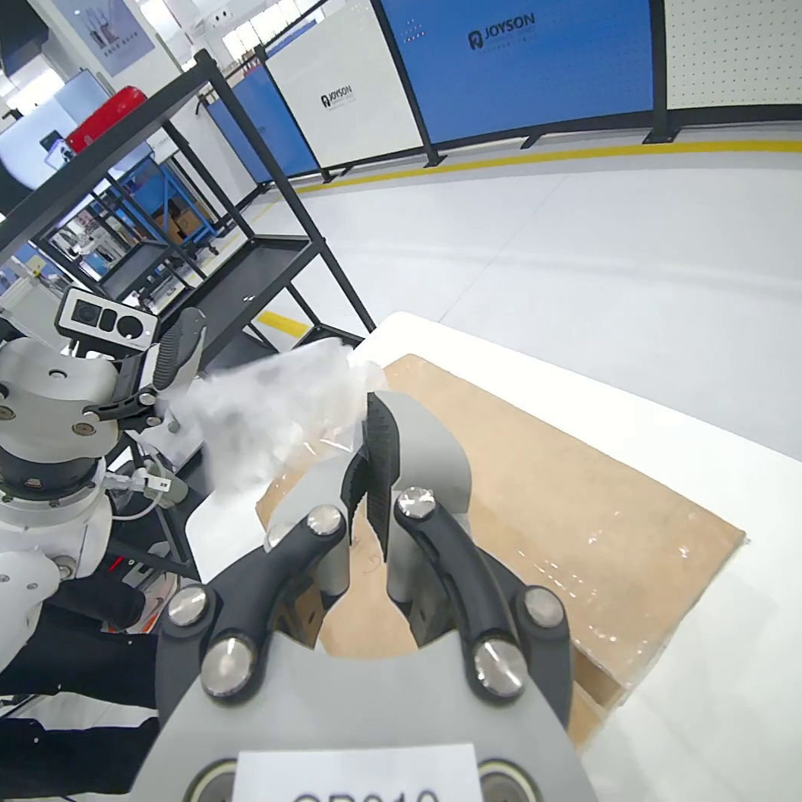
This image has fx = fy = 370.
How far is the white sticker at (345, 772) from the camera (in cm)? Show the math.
Actual size ≈ 3.9 cm
Edges: (236, 772), (477, 772)
Apparent size = 477 - 236 = 241 px
Depth = focal length * actual size / apparent size = 370 * 3.9 / 241 = 6.0 cm
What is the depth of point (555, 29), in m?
1.52
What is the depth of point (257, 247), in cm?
100.0
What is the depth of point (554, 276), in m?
1.42
